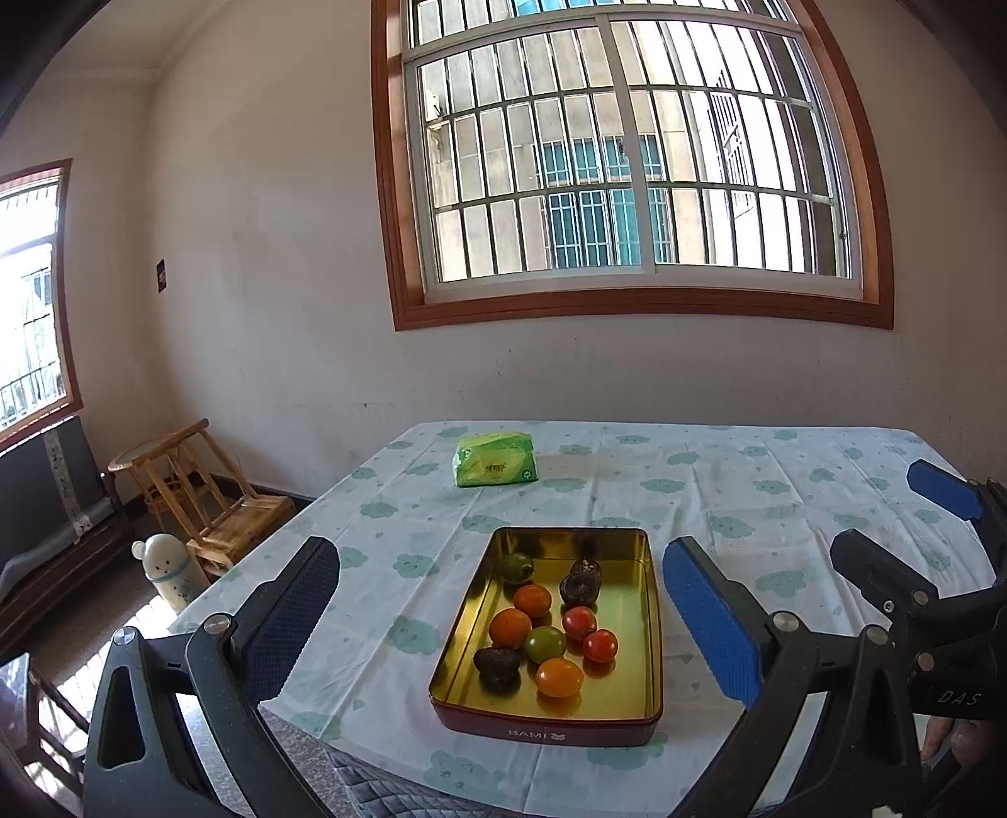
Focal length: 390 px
The white bear-shaped bottle: which way does the gold-lined tin tray at pixel (617, 708) have to move to get there, right or left?
Answer:
left
Is the green tomato at pixel (547, 643) to the left or right of the white bear-shaped bottle in the image?
Answer:
right
Is the 3.9 cm opening of the gripper wide enough for the green tissue pack? Reply YES or NO.
Answer:
NO.
Look at the green tissue pack: is the white bear-shaped bottle to its left or its right in the photo?
Answer:
left
